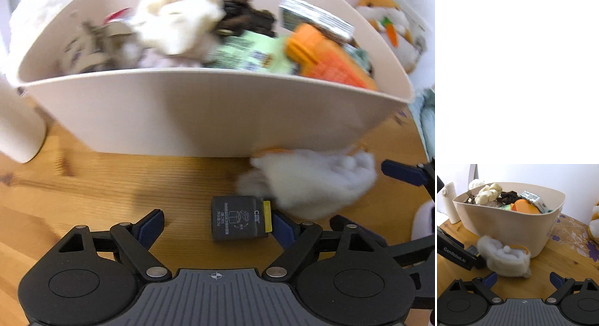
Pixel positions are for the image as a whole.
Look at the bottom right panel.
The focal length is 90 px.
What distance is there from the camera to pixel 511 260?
142 millimetres

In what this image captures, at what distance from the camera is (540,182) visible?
0.321 metres

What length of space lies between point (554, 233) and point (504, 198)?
6.71 inches

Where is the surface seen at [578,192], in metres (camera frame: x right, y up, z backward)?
(0.221, 0.206, -0.257)

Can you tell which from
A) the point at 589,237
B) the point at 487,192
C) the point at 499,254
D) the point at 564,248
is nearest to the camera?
the point at 499,254

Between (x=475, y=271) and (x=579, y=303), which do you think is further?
(x=475, y=271)

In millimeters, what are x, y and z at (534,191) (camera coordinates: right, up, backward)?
(50, 171, -259)

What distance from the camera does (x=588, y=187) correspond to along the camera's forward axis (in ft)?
0.722

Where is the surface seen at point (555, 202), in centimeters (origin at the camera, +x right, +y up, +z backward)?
(10.6, 12.6, -23.5)

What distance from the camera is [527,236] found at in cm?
13.9

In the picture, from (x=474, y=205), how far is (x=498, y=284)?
0.151 metres

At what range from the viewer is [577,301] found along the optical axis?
0.045 m

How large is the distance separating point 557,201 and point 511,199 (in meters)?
0.126

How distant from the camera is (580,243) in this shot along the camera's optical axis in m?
0.236

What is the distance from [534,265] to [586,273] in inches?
5.10

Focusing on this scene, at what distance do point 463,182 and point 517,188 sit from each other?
467mm

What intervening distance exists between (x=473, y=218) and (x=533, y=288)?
0.601ft

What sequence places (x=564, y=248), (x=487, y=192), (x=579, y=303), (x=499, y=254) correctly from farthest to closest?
(x=564, y=248), (x=487, y=192), (x=499, y=254), (x=579, y=303)

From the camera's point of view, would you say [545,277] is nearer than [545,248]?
Yes

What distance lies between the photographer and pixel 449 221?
0.341 metres

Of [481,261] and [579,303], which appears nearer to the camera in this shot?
[579,303]

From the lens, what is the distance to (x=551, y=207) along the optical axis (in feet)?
0.842

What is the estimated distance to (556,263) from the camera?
195 mm
